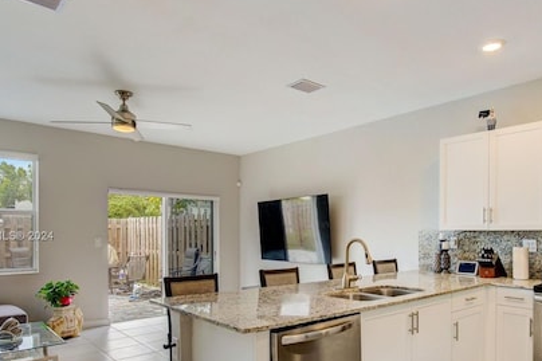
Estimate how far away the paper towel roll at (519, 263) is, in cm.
354.9
